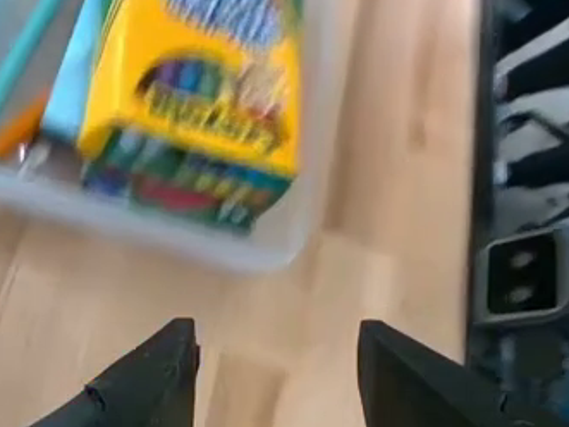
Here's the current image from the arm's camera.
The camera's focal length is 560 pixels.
From the camera's viewpoint, the closer of the yellow crayon pack at [200, 74] and the surface at [544, 18] is the yellow crayon pack at [200, 74].
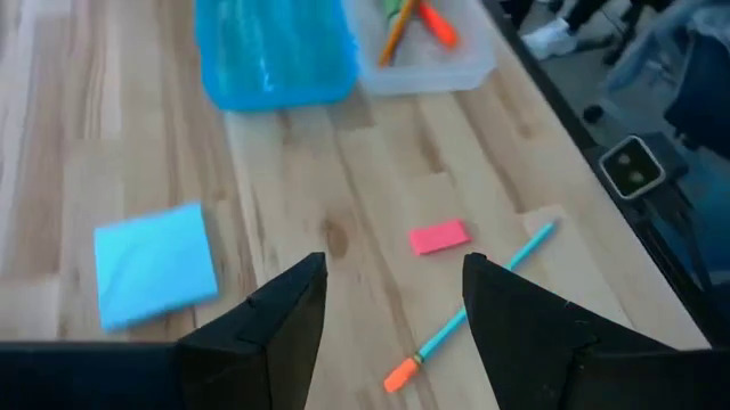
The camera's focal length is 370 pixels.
From the camera's viewpoint, the closer of the surface at [630, 229] and the pencil at [444, 331] is the pencil at [444, 331].
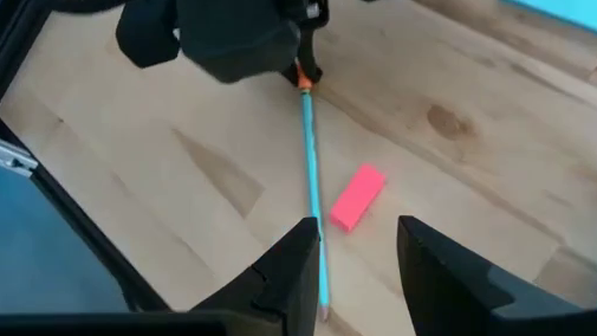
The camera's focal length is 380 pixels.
From the camera's viewpoint, the closer of the surface at [573, 211] and the small pink eraser at [355, 196] is the surface at [573, 211].
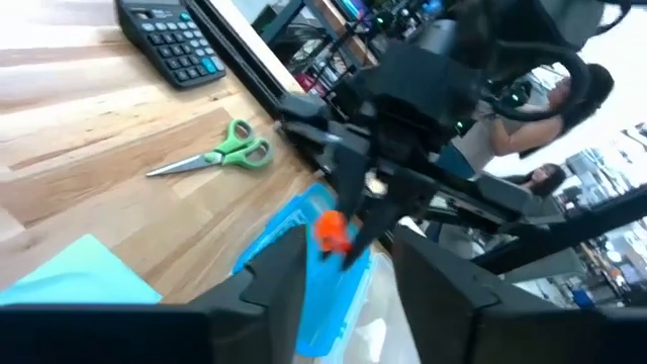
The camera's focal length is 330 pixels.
From the camera's viewpoint, the closer of the green-handled scissors at [218, 157] and the surface at [86, 232] is the surface at [86, 232].
